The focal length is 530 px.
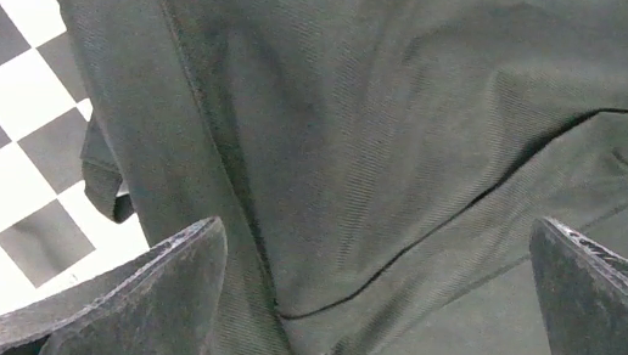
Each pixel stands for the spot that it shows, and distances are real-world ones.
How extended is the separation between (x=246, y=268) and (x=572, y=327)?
0.125 metres

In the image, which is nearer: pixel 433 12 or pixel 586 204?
pixel 433 12

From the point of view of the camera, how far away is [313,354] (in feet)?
0.663

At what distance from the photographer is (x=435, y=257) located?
21.8 cm

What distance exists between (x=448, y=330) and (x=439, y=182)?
0.089m

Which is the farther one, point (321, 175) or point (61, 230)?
point (61, 230)

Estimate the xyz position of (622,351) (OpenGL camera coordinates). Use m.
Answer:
(0.054, -0.031, -0.086)

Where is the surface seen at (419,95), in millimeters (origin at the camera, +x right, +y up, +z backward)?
(41, 32, -198)

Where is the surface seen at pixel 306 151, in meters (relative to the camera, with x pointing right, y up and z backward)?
(-0.002, 0.009, -0.188)

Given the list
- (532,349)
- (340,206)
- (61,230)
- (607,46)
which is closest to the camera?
(340,206)

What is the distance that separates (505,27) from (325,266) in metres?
0.128

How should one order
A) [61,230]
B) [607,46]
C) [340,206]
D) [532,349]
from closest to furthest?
1. [340,206]
2. [607,46]
3. [532,349]
4. [61,230]

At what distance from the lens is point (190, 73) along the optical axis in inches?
7.55

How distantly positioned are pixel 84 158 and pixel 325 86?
18.0 centimetres

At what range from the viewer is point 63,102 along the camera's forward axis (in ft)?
1.025

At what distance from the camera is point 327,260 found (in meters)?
0.185

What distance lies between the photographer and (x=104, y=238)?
0.319 m

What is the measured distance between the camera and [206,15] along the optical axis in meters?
0.183

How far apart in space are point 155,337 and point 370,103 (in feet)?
0.373

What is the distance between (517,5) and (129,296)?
0.196 metres

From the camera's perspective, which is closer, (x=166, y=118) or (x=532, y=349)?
(x=166, y=118)

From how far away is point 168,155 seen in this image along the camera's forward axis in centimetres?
19.7

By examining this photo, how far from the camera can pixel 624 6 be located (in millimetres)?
230
